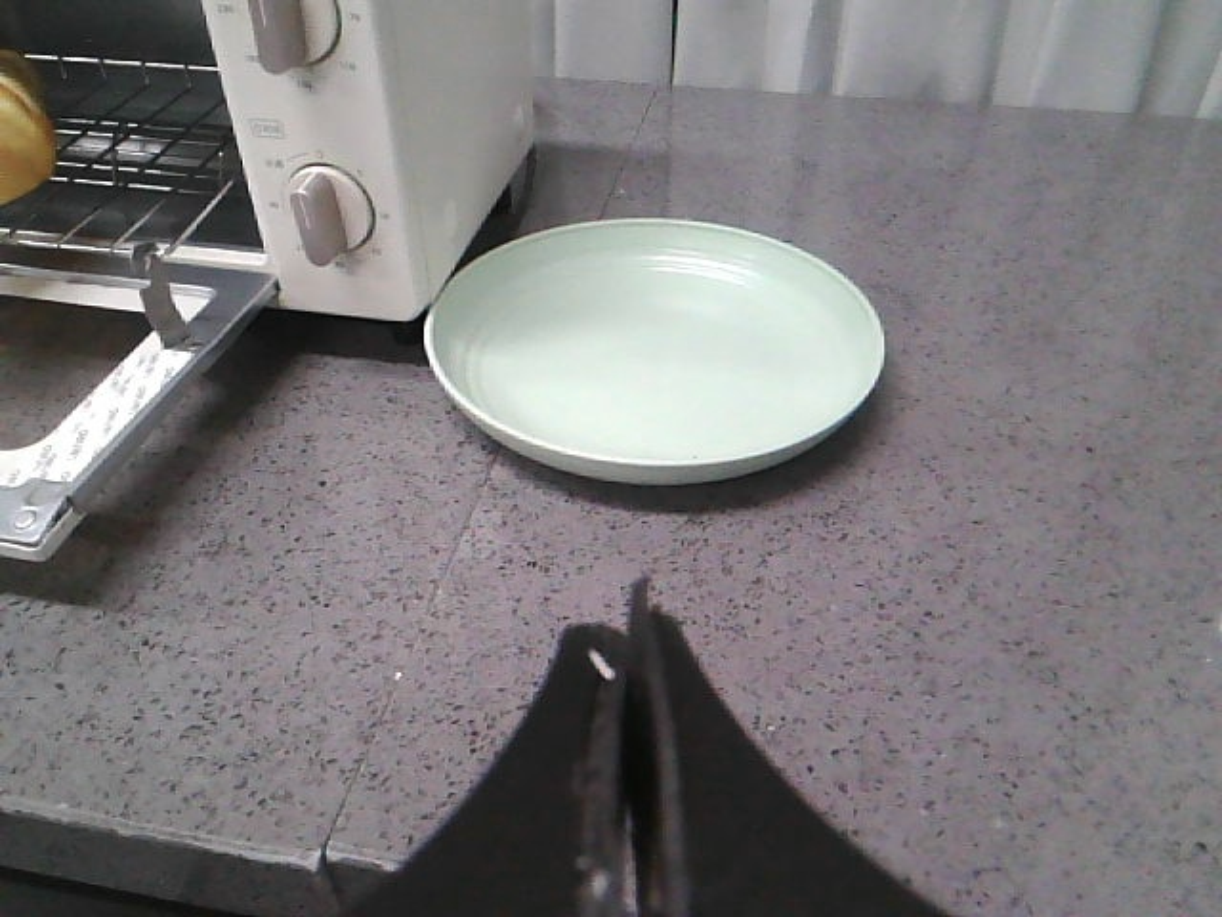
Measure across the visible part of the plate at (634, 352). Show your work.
Actual size ≈ 18.8 cm
Edge pixels: (428, 352), (883, 352)
Size in the image = 883 - 428 = 455 px
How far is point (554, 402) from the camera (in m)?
0.40
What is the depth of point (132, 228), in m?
0.48
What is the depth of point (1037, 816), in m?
0.26
